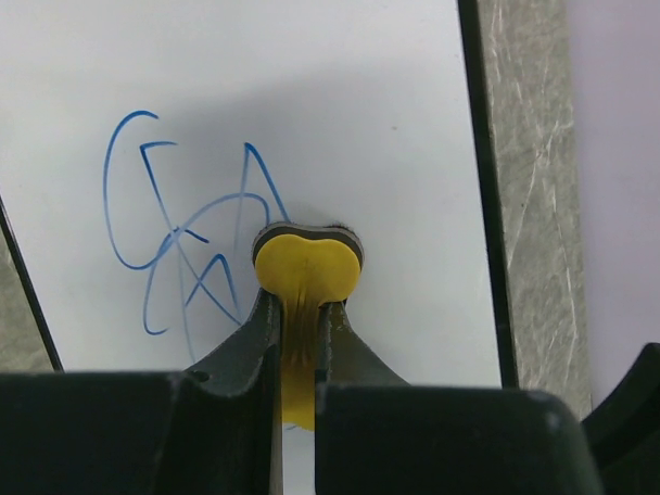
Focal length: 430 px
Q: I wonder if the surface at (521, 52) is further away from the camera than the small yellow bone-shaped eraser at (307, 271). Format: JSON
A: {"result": true}
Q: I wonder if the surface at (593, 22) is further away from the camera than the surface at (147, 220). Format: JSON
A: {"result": true}
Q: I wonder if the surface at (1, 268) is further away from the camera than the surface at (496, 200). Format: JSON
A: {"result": false}
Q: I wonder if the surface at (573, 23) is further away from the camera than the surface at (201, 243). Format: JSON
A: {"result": true}
